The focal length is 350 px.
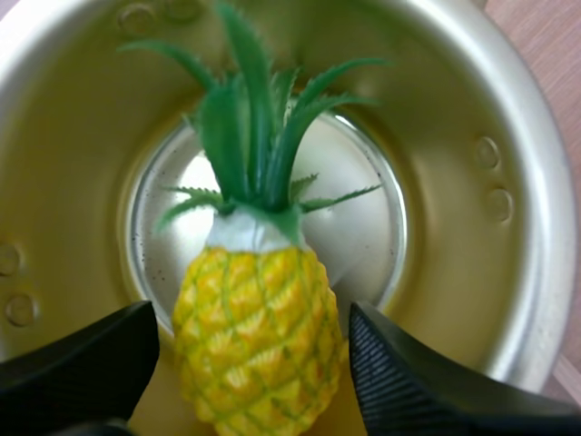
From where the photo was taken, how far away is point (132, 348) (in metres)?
0.101

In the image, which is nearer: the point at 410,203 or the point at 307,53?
the point at 307,53

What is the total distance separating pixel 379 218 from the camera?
0.502ft

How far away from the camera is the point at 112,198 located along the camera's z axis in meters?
0.143

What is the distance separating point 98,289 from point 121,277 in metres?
0.013

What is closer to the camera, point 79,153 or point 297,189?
point 79,153

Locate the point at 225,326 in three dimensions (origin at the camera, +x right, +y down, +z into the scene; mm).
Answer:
(-19, 28, 94)

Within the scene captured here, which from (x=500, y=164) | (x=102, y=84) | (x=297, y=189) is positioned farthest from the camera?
(x=297, y=189)

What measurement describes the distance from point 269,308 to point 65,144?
0.086 m

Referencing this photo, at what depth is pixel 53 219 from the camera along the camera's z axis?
0.386 feet

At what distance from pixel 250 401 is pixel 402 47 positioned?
10.7 centimetres

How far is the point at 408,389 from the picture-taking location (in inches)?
2.70

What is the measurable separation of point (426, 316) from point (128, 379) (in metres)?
0.098

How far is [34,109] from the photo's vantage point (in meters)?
0.099

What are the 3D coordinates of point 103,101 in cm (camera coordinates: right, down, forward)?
(-6.4, -4.0, 11.6)

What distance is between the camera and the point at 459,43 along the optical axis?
0.083 metres

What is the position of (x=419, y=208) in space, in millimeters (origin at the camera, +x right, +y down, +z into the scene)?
(50, -5, 141)

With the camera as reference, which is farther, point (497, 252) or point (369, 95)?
point (369, 95)

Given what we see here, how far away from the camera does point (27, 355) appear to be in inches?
2.95

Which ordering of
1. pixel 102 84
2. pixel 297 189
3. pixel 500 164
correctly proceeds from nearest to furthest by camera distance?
pixel 500 164
pixel 102 84
pixel 297 189

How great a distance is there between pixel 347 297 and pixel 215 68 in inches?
4.16

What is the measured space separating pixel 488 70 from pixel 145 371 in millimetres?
127

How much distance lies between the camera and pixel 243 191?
106mm
